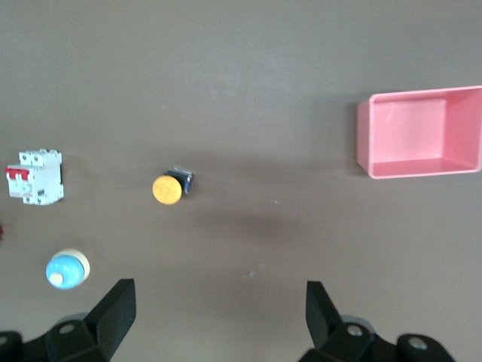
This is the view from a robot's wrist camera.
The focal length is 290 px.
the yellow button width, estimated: 1.6 in.
